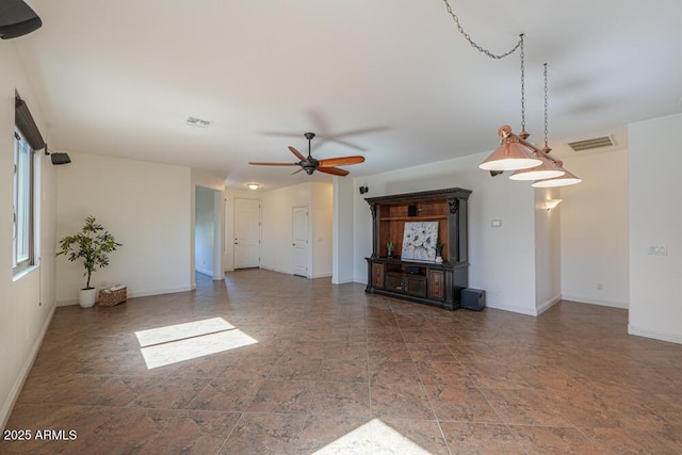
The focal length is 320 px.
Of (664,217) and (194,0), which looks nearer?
(194,0)

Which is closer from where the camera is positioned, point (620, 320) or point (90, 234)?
point (620, 320)

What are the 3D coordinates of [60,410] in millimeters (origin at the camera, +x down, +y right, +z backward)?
(1356, -2077, -2342)

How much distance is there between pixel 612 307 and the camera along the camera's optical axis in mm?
5438

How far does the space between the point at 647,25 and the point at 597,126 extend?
231 centimetres

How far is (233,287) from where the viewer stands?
23.9ft

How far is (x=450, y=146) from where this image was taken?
16.6 ft

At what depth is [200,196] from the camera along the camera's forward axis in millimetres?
9695

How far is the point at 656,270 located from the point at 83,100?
680 centimetres

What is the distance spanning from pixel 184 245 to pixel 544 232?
685cm

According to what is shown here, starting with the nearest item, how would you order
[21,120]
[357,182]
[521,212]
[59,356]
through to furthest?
[21,120] → [59,356] → [521,212] → [357,182]

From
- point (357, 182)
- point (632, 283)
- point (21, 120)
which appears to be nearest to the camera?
point (21, 120)

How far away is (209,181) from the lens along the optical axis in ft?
24.7

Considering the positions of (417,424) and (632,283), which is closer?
(417,424)

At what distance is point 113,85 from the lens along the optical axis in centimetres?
299

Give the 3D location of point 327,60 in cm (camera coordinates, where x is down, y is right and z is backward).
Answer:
(-135, -11, -255)

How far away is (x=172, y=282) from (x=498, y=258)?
6286mm

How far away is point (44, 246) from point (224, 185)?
4.56 m

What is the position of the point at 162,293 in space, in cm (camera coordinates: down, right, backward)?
(133, -359, -636)

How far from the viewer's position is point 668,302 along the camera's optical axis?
12.3 feet

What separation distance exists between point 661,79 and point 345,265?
6.17 meters

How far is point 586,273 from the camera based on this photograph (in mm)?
5781

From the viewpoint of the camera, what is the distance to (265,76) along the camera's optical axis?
9.17 feet
